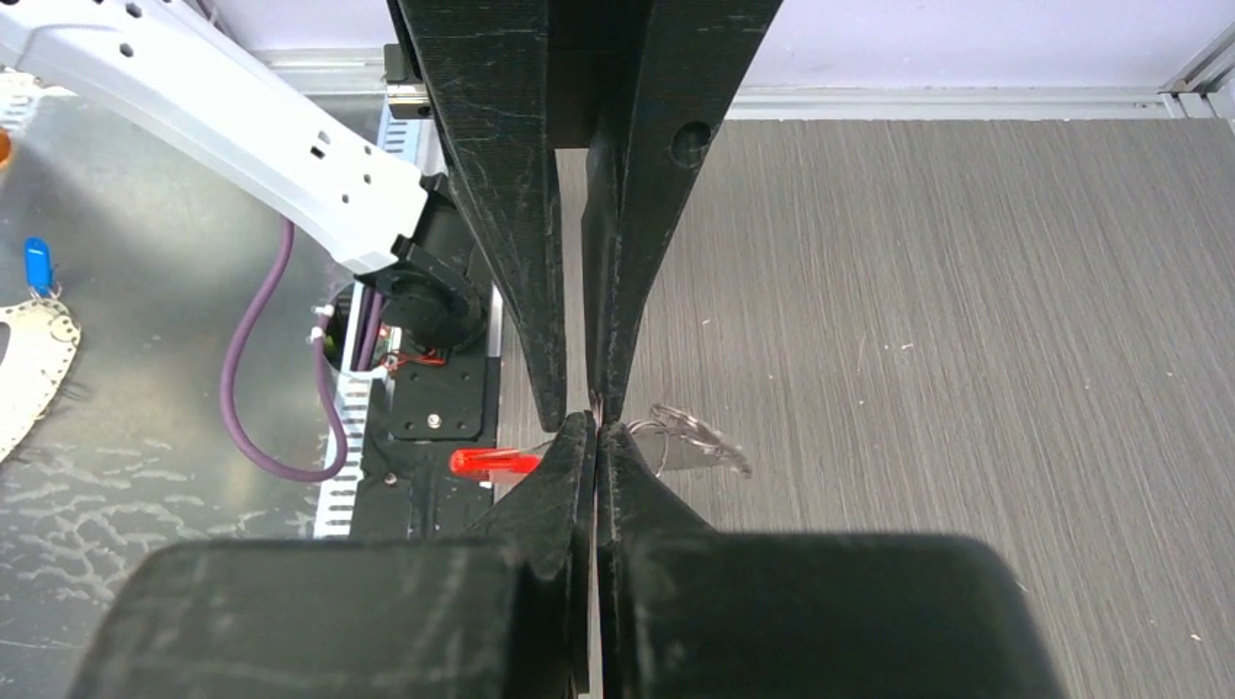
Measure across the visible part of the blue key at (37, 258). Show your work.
True size ≈ 4.8 cm
Opposite edges: (35, 237), (41, 296)
Size in pixels = √((41 − 35)² + (296 − 237)²) = 59 px
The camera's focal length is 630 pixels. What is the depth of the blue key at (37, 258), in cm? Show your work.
Distance = focal length × true size / size in pixels = 630 × 4.8 / 59 = 51.3 cm
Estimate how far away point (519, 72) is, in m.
0.101
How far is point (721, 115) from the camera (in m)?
0.115
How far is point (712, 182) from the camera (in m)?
0.578
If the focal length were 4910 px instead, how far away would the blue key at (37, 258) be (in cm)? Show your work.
Distance = focal length × true size / size in pixels = 4910 × 4.8 / 59 = 399.5 cm
